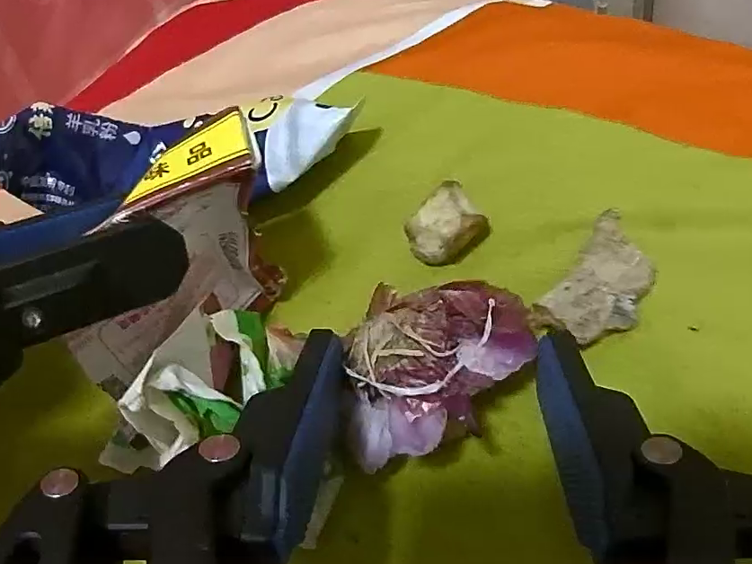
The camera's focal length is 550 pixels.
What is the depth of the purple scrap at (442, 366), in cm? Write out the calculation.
True size ≈ 3.4 cm
Opposite edges: (439, 284), (446, 440)
Apparent size = √((446 - 439)² + (440 - 284)²) = 156 px
Distance = focal length × true size / apparent size = 550 × 3.4 / 156 = 12.0 cm
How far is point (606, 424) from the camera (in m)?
0.08
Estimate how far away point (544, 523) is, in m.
0.10
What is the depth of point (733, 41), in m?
0.98
